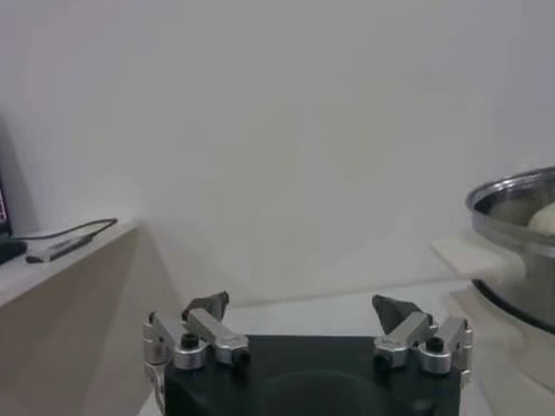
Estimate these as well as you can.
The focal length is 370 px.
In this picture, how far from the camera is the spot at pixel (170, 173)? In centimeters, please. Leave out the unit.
67.8

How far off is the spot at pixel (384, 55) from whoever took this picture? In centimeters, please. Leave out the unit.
60.6

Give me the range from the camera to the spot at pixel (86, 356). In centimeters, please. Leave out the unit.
78.5

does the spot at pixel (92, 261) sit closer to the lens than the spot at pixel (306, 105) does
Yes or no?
no

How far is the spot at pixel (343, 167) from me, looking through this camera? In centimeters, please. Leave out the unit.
64.6

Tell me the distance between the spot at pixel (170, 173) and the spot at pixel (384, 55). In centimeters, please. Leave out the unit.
42.2

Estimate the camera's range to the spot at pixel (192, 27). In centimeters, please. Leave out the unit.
62.7

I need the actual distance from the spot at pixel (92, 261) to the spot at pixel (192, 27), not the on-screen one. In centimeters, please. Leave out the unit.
47.4

